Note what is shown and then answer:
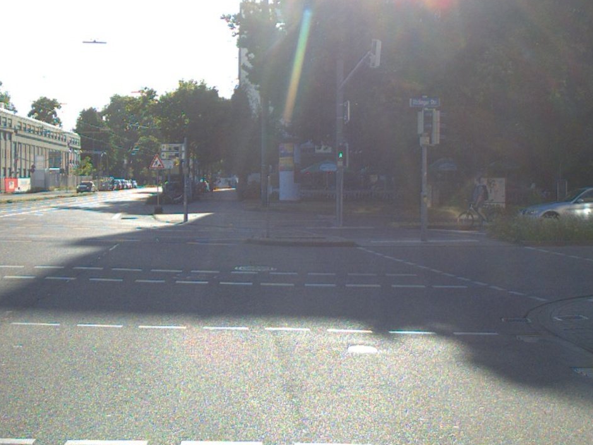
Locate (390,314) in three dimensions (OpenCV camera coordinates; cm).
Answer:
(118, 110, 1287)

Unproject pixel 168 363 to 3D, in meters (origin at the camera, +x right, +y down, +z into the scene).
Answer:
(-1.12, 1.18, 8.98)

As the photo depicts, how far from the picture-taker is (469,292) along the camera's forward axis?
15498 millimetres

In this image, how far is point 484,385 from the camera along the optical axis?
8423 millimetres

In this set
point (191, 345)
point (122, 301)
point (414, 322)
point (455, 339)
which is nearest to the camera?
point (191, 345)

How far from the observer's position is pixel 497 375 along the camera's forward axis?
8949mm

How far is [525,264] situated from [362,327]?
30.0 ft

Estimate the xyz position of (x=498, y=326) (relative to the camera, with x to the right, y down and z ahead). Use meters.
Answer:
(2.35, 1.15, 12.01)

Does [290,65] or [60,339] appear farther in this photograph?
[290,65]

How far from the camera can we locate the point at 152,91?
258ft

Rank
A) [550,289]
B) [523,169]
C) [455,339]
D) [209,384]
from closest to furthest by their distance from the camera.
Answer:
[209,384] → [455,339] → [550,289] → [523,169]

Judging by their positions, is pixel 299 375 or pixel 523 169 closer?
pixel 299 375

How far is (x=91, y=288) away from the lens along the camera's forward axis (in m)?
15.1

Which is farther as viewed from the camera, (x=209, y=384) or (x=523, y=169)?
(x=523, y=169)

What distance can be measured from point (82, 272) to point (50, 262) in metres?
1.70

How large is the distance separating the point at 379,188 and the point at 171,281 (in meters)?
57.0

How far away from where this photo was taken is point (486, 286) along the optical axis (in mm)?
16400

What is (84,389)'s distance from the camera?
778cm

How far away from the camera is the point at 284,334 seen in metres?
10.8

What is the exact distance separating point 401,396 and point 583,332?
428 centimetres

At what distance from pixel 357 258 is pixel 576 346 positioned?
10622 millimetres

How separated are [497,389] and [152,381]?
277cm

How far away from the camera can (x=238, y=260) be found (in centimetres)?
2051
